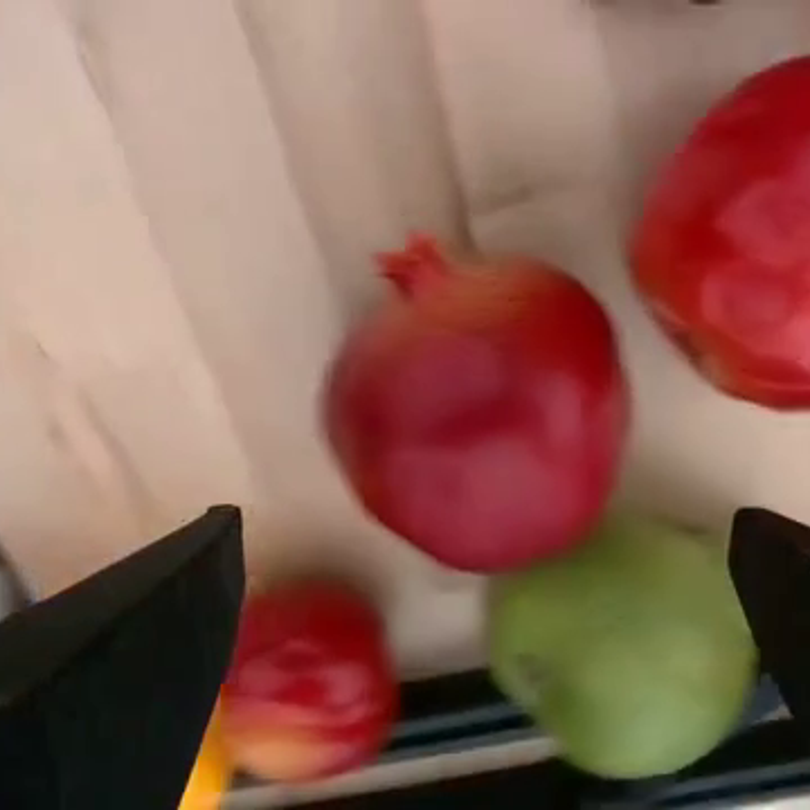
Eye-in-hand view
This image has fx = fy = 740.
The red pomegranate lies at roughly 15.0 cm from the camera.
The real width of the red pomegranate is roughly 6.9 cm.
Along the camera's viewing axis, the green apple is 18.6 cm out.
